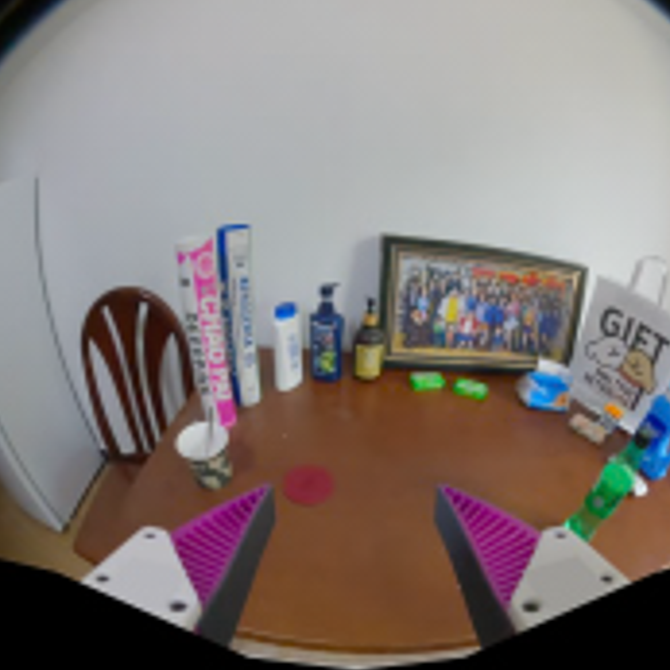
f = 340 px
Not the pixel distance, the real one: how far is the white bottle at pixel [288, 342] from the gift bag at pixel [625, 354]?
Answer:
Going straight from the white bottle at pixel [288, 342] to the gift bag at pixel [625, 354] covers 85.6 centimetres.
Judging from the image, how far is the green spray bottle at pixel [609, 497] from the dark bottle at pixel [327, 335]?
Answer:
distance from the green spray bottle at pixel [609, 497] to the dark bottle at pixel [327, 335] is roughly 66.7 centimetres
Does the surface at [594, 548] or the gift bag at pixel [625, 354] sit farther from the camera?
Answer:
Comparing the gift bag at pixel [625, 354] and the surface at [594, 548], the more distant object is the gift bag at pixel [625, 354].
How far apart, point to point, are the surface at [424, 152] and the wooden chair at pixel [133, 365]?
Answer:
The straight-line distance between the surface at [424, 152] and the wooden chair at pixel [133, 365] is 101.9 centimetres.
How far off is the surface at [559, 486] from the surface at [238, 137]?
Answer:
The distance separating the surface at [238, 137] and the surface at [559, 486] is roughly 111.1 centimetres.
